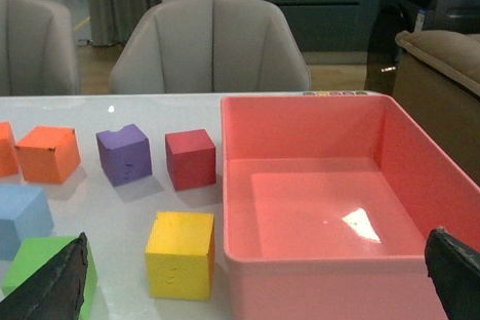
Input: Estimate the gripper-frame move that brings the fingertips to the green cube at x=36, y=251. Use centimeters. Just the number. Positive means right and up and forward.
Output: (-16.7, -20.0, 20.4)
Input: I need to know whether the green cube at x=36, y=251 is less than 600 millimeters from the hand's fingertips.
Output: yes
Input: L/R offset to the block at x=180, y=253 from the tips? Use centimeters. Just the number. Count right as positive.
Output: -3.3
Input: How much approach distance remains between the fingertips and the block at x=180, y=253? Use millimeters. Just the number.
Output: 204
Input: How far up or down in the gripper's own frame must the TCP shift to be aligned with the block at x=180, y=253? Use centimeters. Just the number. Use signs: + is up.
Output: -20.1
